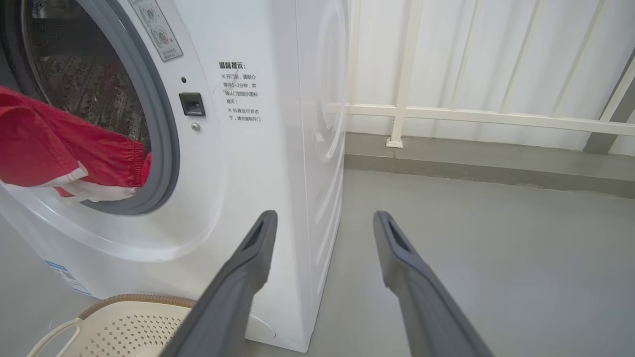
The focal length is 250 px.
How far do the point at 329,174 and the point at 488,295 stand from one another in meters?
0.451

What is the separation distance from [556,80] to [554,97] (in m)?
0.064

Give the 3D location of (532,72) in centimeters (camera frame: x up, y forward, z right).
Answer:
(36.4, 79.5, 75.0)

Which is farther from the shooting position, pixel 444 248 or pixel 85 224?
pixel 444 248

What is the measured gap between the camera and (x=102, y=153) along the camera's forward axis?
0.297 m

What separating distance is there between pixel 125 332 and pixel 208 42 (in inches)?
20.73

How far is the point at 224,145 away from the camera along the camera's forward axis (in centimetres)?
21.8

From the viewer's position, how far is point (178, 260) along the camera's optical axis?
34.1 centimetres

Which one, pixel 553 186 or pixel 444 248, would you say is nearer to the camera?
pixel 444 248

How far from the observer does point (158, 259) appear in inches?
14.02

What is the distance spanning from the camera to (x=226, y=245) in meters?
0.297

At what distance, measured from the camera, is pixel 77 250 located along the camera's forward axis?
40.8 cm

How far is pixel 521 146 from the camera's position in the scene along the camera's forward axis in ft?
3.113

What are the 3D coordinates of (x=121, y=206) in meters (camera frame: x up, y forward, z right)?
(-0.042, 0.337, -0.275)

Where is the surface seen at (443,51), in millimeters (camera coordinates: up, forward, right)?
(448, 845, 459)

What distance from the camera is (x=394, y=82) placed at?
92.5 centimetres

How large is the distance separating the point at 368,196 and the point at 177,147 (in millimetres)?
663

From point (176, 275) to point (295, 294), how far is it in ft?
0.635

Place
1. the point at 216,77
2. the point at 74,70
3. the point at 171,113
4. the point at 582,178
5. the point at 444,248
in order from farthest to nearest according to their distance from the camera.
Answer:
the point at 582,178
the point at 444,248
the point at 74,70
the point at 171,113
the point at 216,77

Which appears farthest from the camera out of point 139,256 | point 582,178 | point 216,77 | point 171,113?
point 582,178

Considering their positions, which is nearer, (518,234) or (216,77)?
(216,77)

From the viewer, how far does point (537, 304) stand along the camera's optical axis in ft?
1.599

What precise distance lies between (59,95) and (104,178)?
0.236 meters
